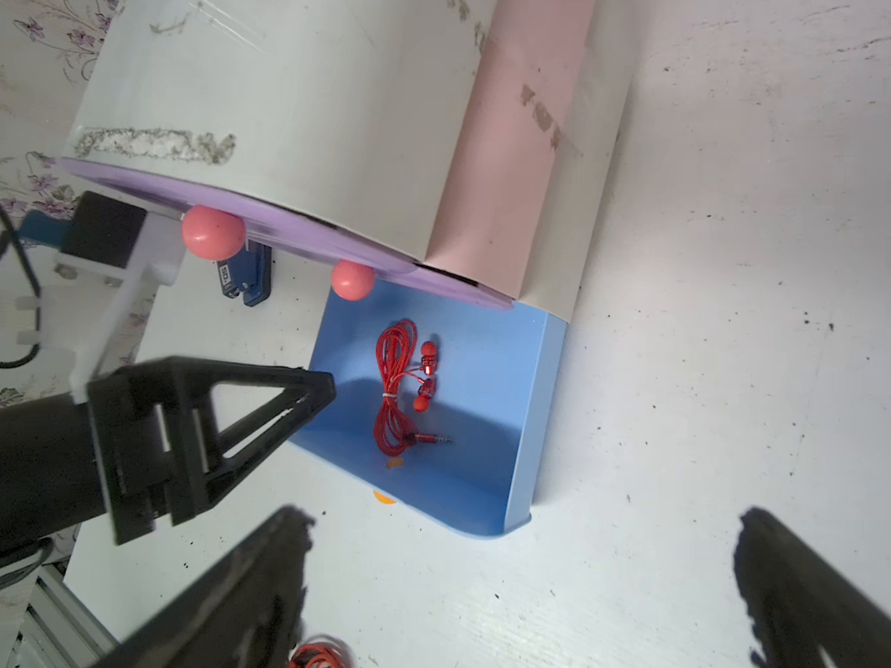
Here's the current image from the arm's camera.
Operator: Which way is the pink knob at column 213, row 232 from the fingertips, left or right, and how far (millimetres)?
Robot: left: 117 millimeters
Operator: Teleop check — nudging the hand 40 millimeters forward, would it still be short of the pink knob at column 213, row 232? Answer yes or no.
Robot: yes
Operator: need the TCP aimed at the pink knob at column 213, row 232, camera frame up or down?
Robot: up
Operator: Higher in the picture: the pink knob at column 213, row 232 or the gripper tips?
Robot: the pink knob at column 213, row 232
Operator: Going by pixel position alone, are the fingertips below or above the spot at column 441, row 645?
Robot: above
